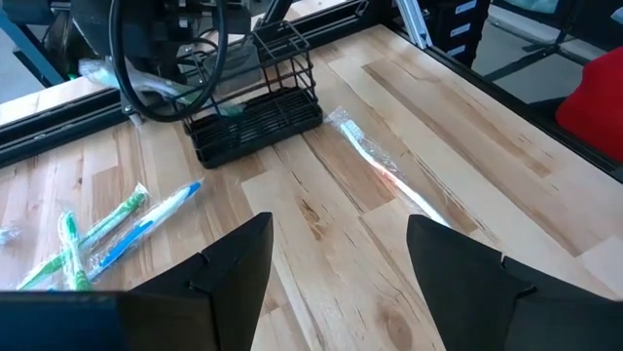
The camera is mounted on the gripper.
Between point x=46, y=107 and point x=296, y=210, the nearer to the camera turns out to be point x=296, y=210.
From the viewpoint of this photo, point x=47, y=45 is 142.0 cm away.
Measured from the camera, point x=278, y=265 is 28.3 cm away.
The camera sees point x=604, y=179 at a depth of 29.0 cm.
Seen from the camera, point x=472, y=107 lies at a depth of 37.4 cm.
